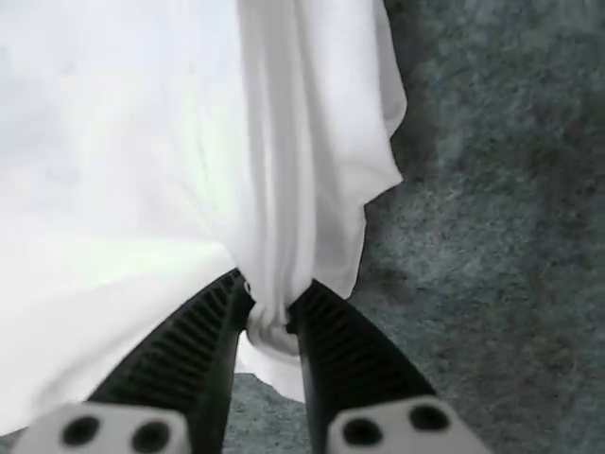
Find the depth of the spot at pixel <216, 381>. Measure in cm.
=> 9.1 cm
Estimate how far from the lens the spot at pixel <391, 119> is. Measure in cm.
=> 10.7 cm
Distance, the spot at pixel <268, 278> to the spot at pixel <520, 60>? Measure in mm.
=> 83 mm
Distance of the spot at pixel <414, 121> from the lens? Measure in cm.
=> 11.4 cm
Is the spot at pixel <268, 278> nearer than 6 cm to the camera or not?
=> no
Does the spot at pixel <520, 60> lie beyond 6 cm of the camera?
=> yes
